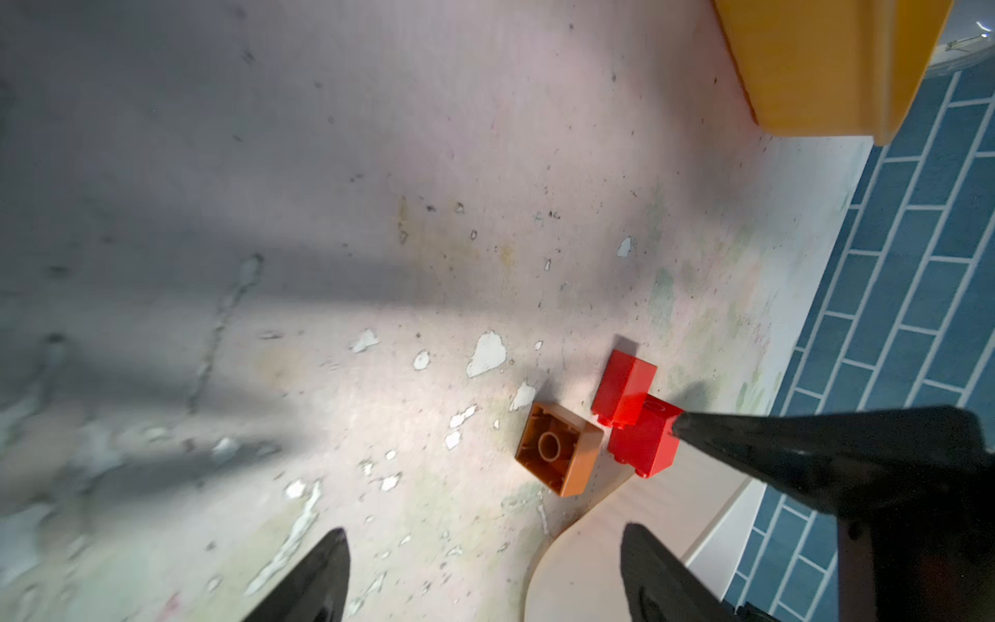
Determine the left-right offset of the yellow tub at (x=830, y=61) from the fingertips.
=> 16cm right.
With 30cm more along my pointing direction, would I still be short of the yellow tub? (Y/N)
=> N.
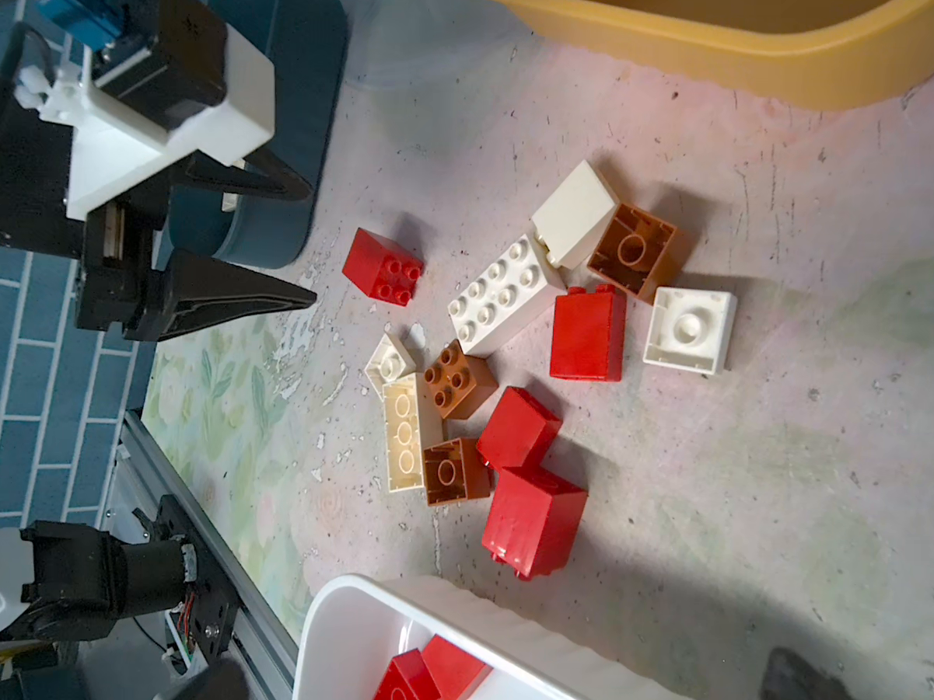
Determine the left-right offset of the red lego at (x=381, y=267) from the fingertips.
=> 7cm left.
With 10cm more along my pointing direction, would I still be short of the red lego at (x=381, y=267)? (Y/N)
=> Y.
